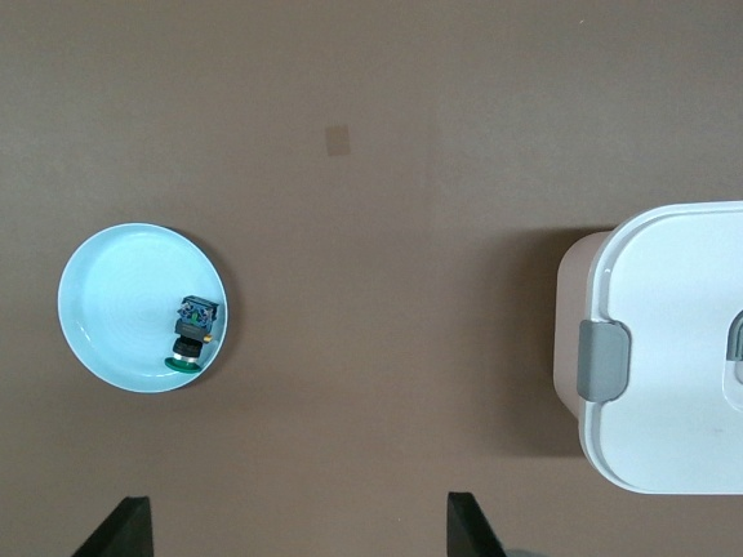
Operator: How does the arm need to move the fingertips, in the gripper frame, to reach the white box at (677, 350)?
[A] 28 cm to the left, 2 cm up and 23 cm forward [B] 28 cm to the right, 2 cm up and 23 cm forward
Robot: B
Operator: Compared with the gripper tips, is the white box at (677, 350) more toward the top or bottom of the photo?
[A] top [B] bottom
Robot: A
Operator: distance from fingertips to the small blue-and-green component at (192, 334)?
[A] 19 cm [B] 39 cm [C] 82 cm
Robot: B
